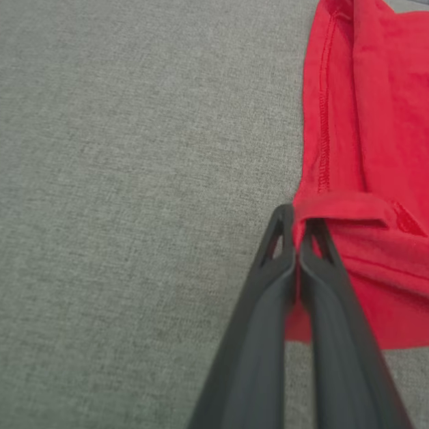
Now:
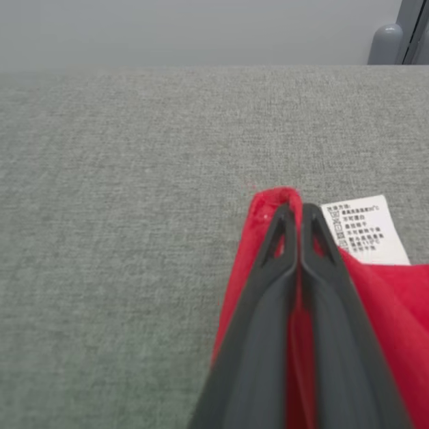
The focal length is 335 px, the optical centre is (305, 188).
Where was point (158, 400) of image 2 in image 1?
[287, 77]
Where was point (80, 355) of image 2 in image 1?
[251, 58]
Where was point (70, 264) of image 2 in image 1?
[240, 30]
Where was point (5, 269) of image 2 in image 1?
[208, 26]
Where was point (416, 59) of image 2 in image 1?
out of view
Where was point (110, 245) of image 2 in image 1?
[259, 28]
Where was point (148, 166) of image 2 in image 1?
[274, 4]
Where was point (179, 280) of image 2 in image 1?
[294, 45]
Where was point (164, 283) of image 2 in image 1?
[287, 45]
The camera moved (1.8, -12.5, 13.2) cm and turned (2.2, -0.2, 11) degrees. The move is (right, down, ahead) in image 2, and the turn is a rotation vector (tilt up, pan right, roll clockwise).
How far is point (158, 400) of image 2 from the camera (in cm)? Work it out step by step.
In image 1: (287, 77)
Lens distortion: too large to triangulate
Depth by eye: about 9.5 cm
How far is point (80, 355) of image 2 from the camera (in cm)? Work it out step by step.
In image 1: (251, 58)
Lens distortion: too large to triangulate
Depth by eye: about 10.2 cm
